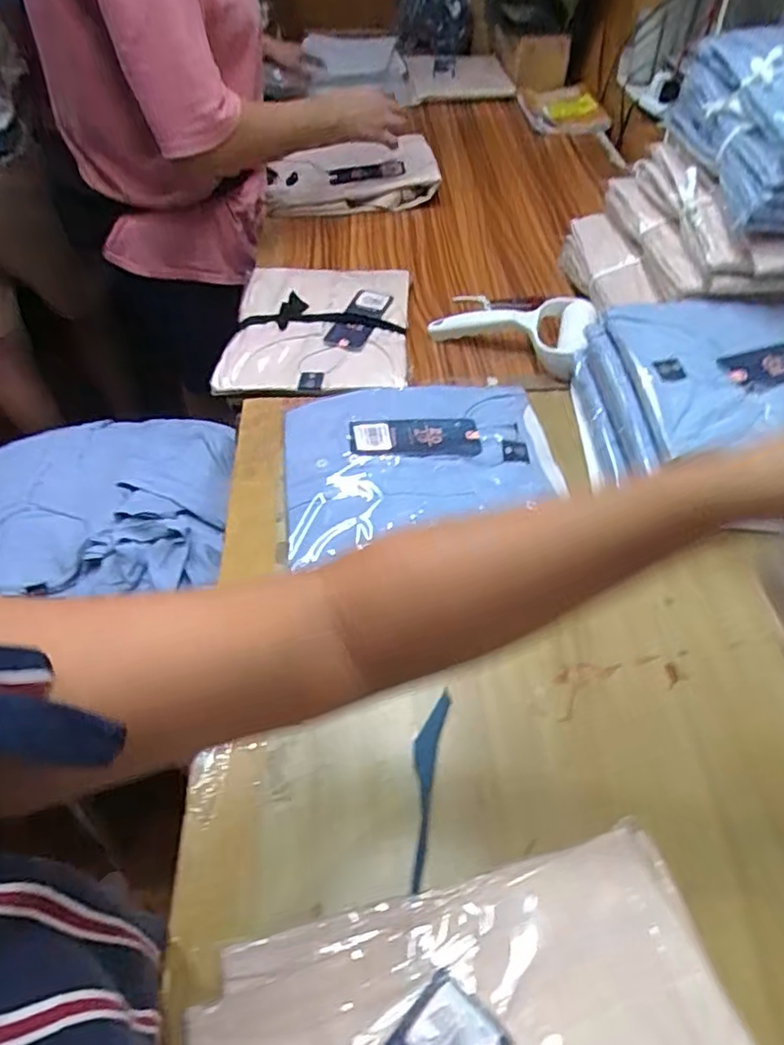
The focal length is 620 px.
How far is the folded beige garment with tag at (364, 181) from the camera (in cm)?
99.1
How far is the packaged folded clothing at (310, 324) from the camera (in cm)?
72.2
